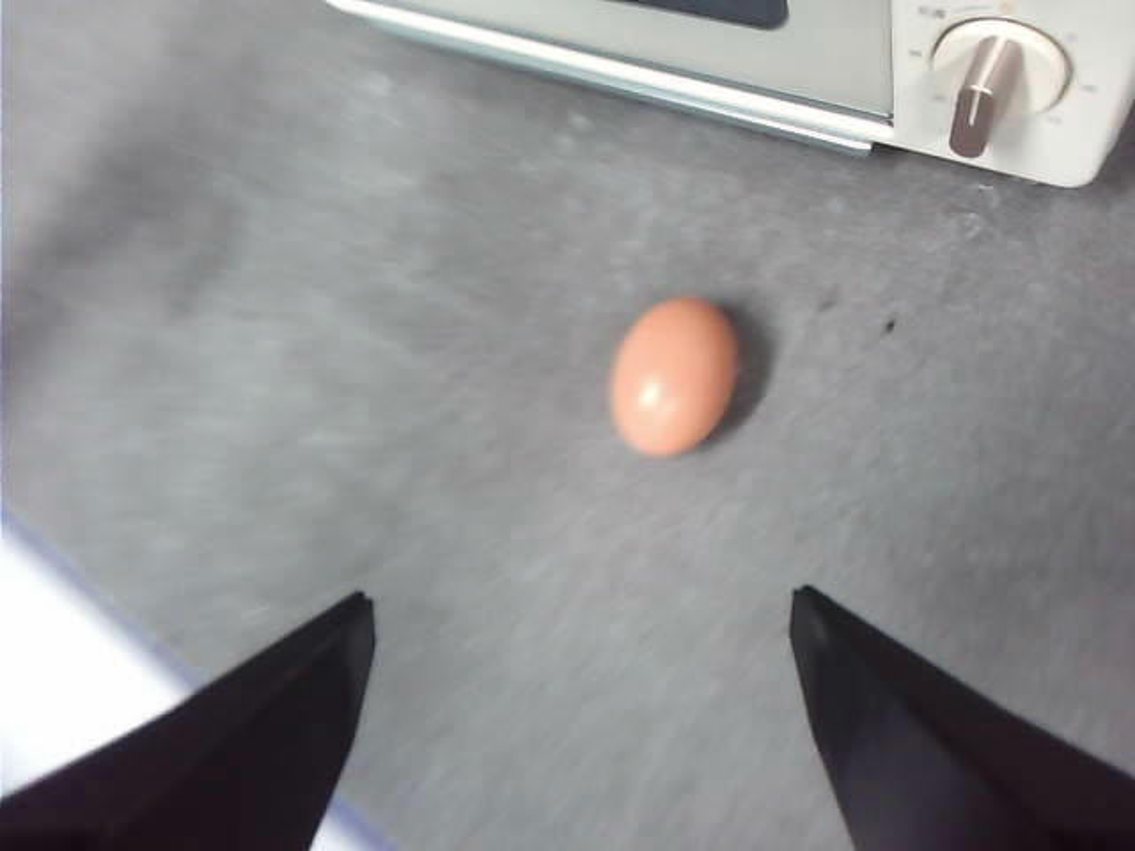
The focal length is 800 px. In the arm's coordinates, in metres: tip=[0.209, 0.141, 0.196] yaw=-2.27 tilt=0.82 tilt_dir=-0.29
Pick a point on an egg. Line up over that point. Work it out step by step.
Egg: pixel (674, 376)
Where the gripper would land: (778, 681)
Error right in the picture ≈ -0.021 m
Error up in the picture ≈ 0.099 m
Picture right, in the arm's axes = (cos(yaw), sin(yaw)) = (cos(-2.27), sin(-2.27)) = (-0.644, -0.765)
Picture up, in the arm's axes = (-sin(yaw), cos(yaw)) = (0.765, -0.644)
Move = error right × picture right + error up × picture up = -0.021 × (-0.644, -0.765) + 0.099 × (0.765, -0.644) = (0.089, -0.048) m
New position = tip + move = (0.209, 0.141) + (0.089, -0.048) = (0.298, 0.093) m
Length of the move = √(0.089² + (-0.048)²) = 0.101 m
Lined up before the move (within 0.02 m)? 0.101 ≥ 0.02, so no
